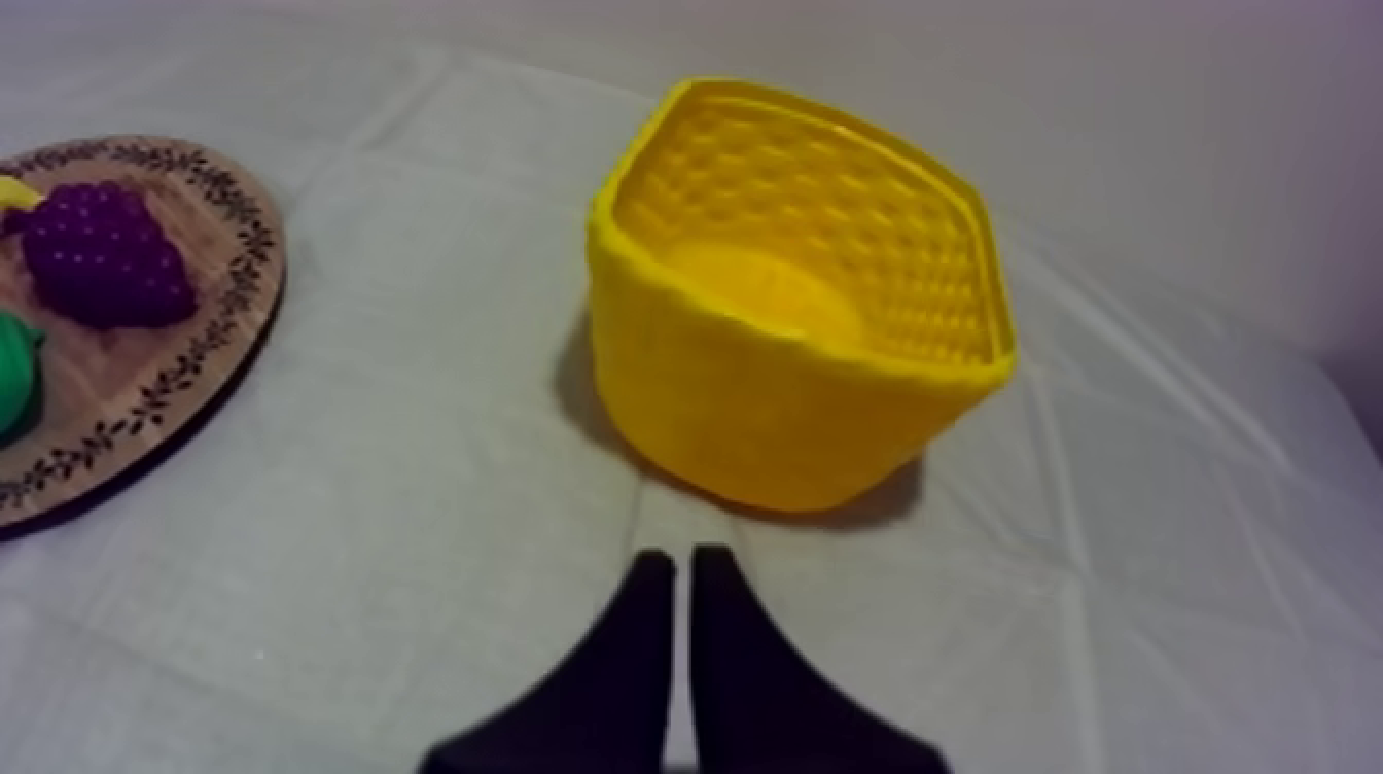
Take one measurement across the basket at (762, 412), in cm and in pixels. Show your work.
Actual size ≈ 16.0 cm
Opposite edges: (589, 217), (984, 397)
Apparent size = √((984 - 589)² + (397 - 217)²) = 434 px
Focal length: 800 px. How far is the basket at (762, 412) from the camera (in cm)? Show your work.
Depth = focal length × actual size / apparent size = 800 × 16.0 / 434 = 29.5 cm
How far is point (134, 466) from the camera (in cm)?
26.4
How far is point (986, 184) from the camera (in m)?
0.64
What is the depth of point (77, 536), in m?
0.23
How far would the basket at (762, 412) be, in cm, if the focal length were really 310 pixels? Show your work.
Depth = focal length × actual size / apparent size = 310 × 16.0 / 434 = 11.4 cm
